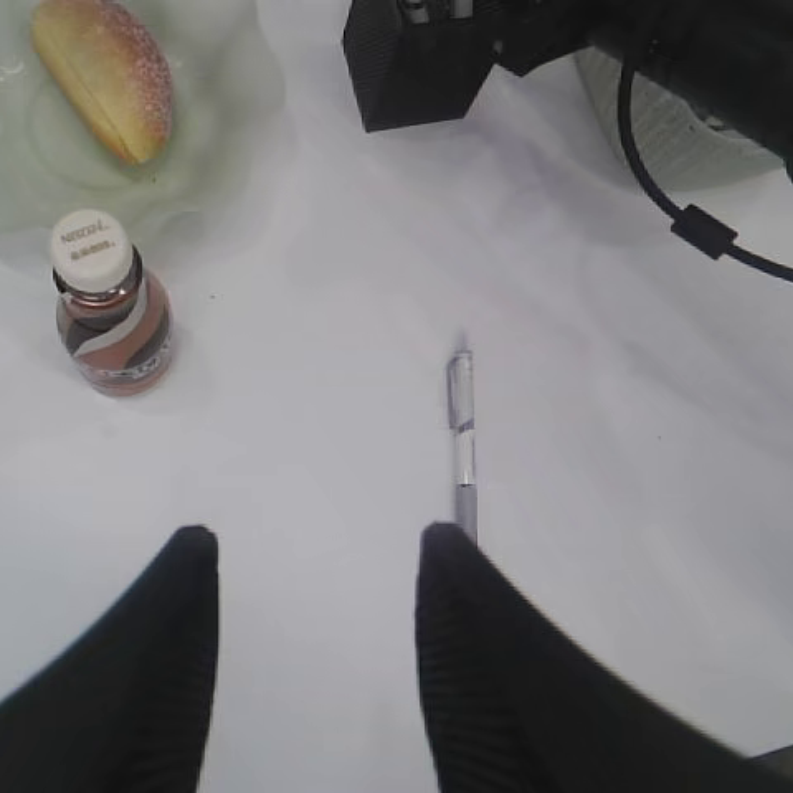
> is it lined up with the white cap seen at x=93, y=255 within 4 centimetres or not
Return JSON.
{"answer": false}
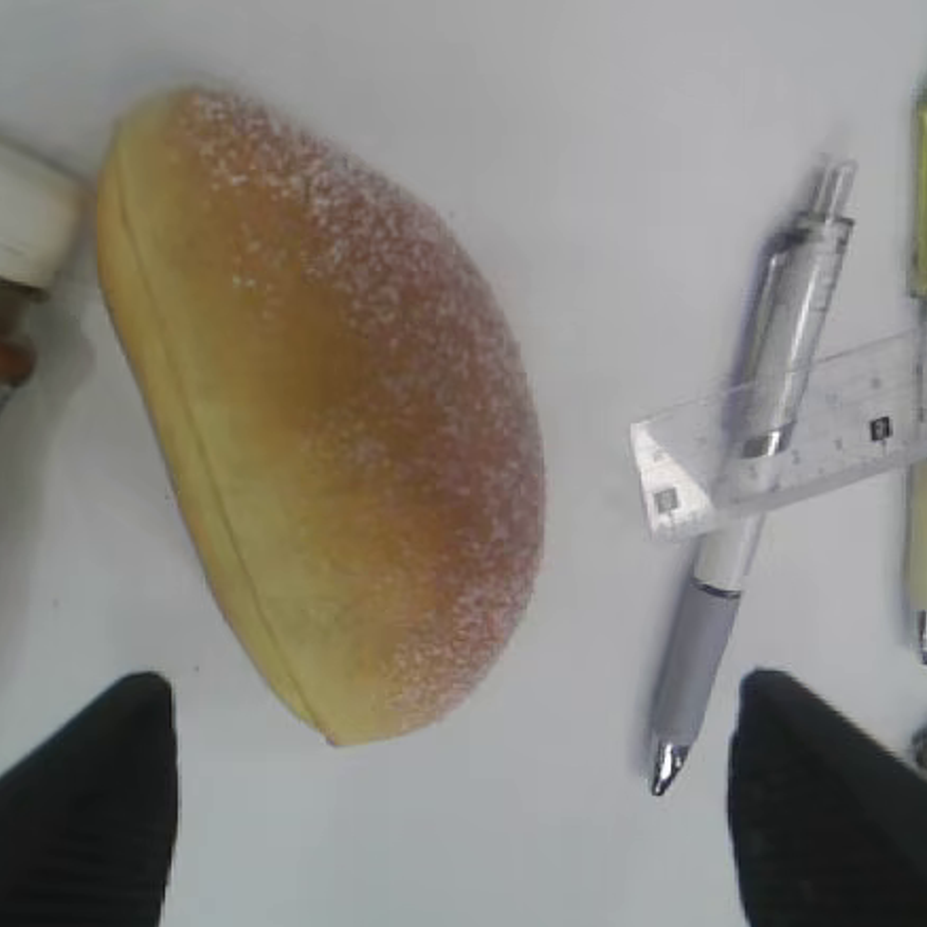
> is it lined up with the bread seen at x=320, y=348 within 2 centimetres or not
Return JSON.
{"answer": false}
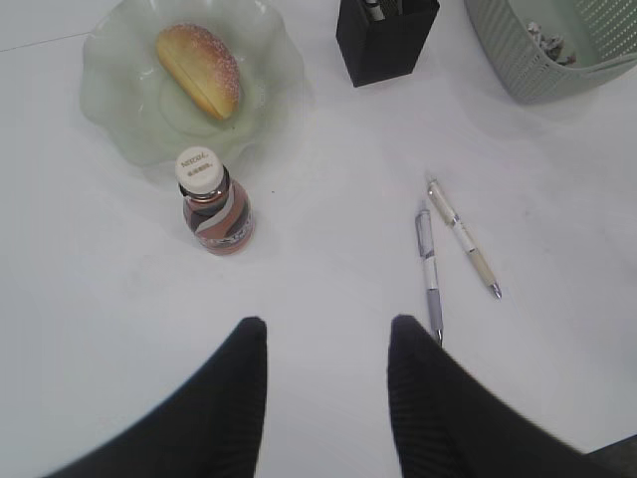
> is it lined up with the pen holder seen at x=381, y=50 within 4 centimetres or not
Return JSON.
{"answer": false}
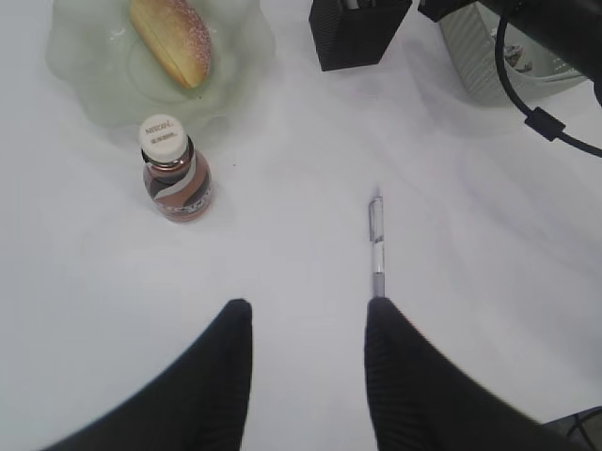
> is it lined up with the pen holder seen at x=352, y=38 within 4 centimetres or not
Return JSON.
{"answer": false}
